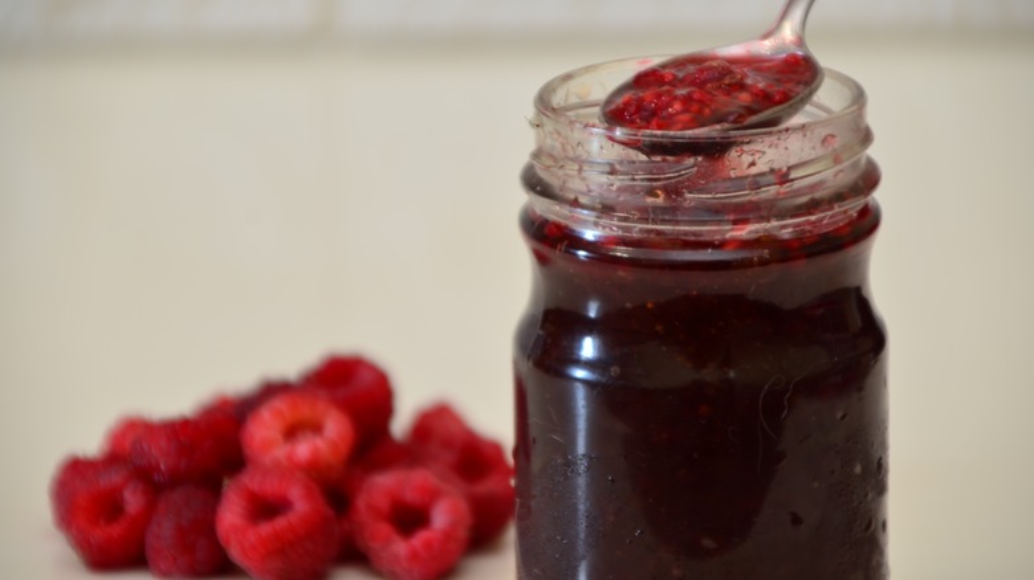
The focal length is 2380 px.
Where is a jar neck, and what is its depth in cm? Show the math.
Pixel: (697, 166)
Endpoints: (530, 160), (878, 174)
Size in the image = sqrt((878 - 530)^2 + (174 - 160)^2) = 348 px
Actual size ≈ 6.1 cm
Distance = focal length * actual size / size in the image = 2380 * 6.1 / 348 = 41.7 cm
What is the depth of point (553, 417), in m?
0.43
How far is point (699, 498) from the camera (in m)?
0.42
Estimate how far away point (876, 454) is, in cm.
44.1
